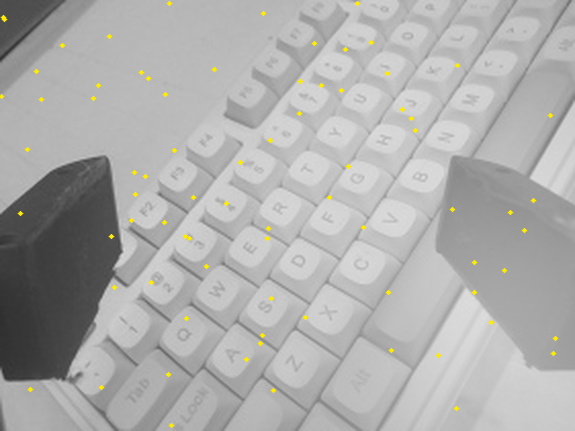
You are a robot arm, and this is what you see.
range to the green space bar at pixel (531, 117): 6 inches.
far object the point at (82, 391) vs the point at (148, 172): The point at (148, 172).
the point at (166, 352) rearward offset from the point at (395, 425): 1 inch.
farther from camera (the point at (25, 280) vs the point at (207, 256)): The point at (207, 256).
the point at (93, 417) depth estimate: 6 inches.
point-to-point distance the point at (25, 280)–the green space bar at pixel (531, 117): 6 inches.
